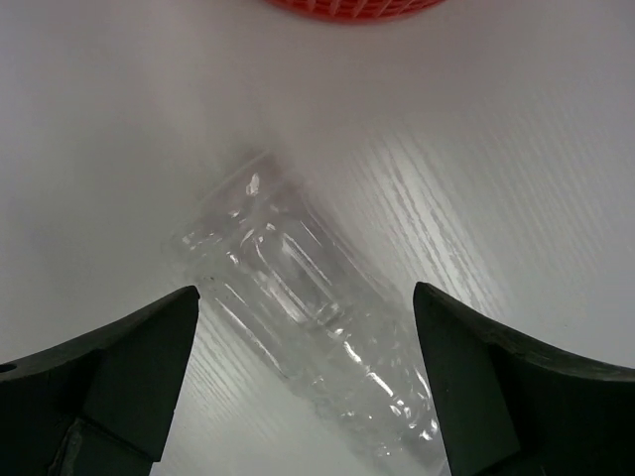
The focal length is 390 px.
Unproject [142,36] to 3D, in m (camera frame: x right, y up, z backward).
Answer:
(-0.081, 0.094, -0.177)

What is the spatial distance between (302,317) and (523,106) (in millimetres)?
156

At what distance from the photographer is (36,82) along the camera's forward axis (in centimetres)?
17.7

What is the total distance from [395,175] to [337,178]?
2.9 cm

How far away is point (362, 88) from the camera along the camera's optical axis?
189 millimetres

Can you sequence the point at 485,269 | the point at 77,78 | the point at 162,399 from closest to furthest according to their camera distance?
the point at 162,399
the point at 77,78
the point at 485,269

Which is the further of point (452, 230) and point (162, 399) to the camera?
point (452, 230)

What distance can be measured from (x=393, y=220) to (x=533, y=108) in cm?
9.1

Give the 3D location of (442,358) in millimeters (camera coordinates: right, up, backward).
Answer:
(36, -35, -116)

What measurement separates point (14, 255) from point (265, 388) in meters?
0.142

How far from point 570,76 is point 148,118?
20.9 centimetres

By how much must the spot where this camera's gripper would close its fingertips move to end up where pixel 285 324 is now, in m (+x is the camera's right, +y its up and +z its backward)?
(-0.013, -0.025, -0.058)

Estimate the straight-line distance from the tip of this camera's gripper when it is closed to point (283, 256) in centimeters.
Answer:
5.4

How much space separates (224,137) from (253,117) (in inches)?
0.66

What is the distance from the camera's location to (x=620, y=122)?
20.2cm

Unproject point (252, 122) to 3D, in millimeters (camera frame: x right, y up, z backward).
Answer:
(-32, 57, -188)

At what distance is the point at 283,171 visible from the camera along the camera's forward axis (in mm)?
193

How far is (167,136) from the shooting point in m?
0.186

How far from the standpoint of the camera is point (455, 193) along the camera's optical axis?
0.662ft

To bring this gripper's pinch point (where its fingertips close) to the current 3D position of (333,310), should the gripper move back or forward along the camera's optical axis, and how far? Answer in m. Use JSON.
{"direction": "forward", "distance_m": 0.058}

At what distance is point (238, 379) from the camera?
0.210m

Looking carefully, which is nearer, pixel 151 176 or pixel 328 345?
pixel 151 176

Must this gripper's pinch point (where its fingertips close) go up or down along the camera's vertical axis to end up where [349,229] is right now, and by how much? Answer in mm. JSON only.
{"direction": "up", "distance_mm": 25}

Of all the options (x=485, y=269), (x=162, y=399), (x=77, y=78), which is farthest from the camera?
(x=485, y=269)

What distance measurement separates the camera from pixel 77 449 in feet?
0.245

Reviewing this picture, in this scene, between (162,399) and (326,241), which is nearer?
(162,399)

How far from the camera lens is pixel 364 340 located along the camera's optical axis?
21.2cm
